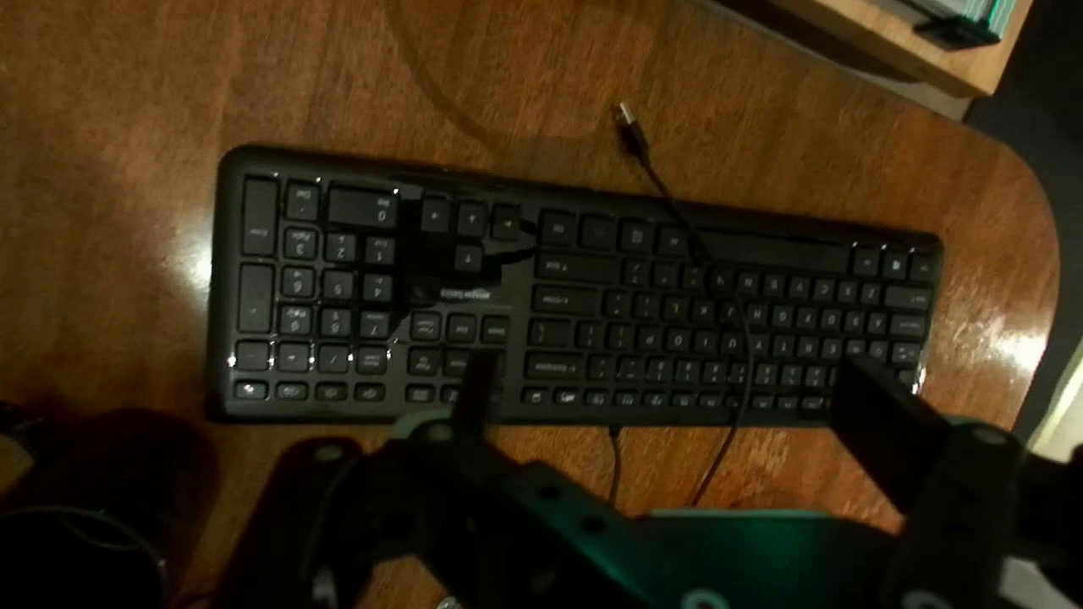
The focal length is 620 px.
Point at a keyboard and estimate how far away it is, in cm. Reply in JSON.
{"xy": [396, 265], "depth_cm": 32.2}
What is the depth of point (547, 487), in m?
0.09
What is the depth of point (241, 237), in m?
0.30
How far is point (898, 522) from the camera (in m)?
0.49
